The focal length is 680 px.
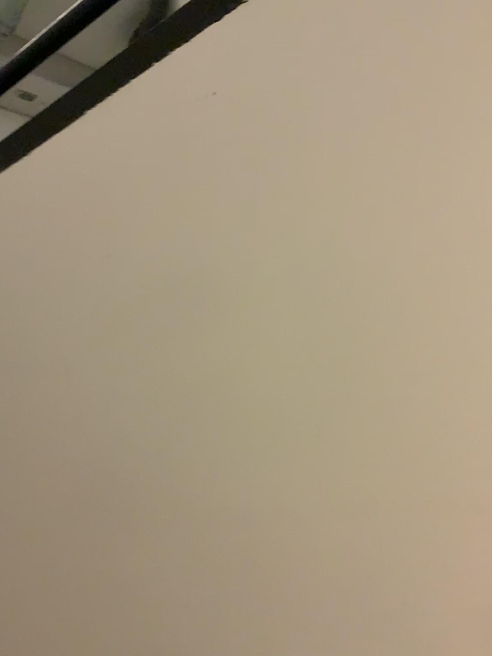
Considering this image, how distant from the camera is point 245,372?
72 centimetres

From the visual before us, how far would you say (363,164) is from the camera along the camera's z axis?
666mm

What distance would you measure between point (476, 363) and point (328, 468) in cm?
17

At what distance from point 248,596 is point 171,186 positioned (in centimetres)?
47

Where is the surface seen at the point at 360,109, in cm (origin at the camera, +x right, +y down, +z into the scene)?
(11, -21, 68)

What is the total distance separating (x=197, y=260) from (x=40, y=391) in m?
0.31

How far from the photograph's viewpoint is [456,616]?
22.0 inches

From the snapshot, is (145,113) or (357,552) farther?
(145,113)

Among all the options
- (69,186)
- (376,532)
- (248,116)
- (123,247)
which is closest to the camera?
(376,532)

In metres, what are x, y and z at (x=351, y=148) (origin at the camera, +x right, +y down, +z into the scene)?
(0.10, -0.18, 0.68)

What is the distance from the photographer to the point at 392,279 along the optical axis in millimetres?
632

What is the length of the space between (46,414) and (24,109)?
0.57m

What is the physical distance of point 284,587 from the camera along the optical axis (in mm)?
664

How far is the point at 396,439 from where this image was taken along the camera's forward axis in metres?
0.61

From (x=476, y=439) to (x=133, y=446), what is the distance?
41 cm

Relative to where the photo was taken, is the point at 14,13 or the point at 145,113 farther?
the point at 14,13

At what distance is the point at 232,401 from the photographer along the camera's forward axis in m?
0.73

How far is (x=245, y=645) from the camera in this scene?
0.68m

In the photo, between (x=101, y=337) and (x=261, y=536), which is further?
(x=101, y=337)

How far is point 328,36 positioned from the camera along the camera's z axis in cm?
71

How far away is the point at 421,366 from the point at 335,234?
16 centimetres

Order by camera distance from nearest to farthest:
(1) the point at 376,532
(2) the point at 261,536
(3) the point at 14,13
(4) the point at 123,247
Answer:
(1) the point at 376,532 < (2) the point at 261,536 < (4) the point at 123,247 < (3) the point at 14,13

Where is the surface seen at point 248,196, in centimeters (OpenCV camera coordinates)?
(0, -14, 75)
